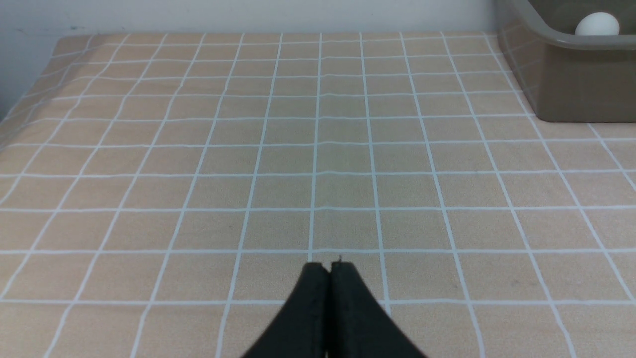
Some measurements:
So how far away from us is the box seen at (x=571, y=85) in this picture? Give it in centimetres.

From where the picture was taken, the box seen at (x=571, y=85) is about 35.2 cm away.

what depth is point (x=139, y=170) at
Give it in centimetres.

Point (x=139, y=170) sits 35.1 cm from the camera.

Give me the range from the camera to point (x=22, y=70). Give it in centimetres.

The distance from the camera to point (x=22, y=70) is 57.4 cm.

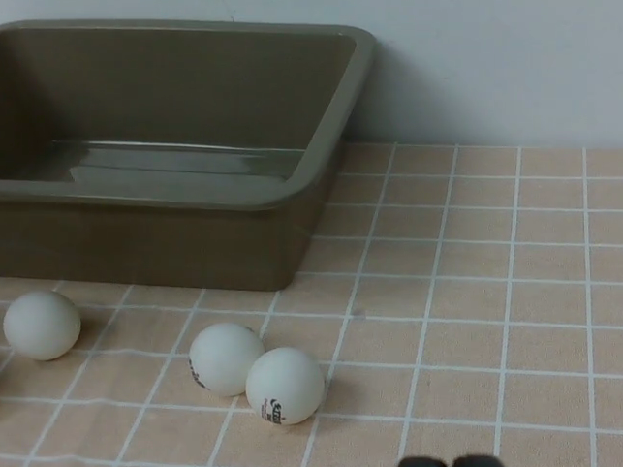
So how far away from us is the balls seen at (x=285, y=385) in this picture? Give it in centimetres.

From where the picture was taken, the balls seen at (x=285, y=385) is about 44.3 cm away.

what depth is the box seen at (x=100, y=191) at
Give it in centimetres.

The box seen at (x=100, y=191) sits 50.8 cm from the camera.

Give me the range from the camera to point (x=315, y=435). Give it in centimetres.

The distance from the camera to point (x=315, y=435) is 45.6 cm.

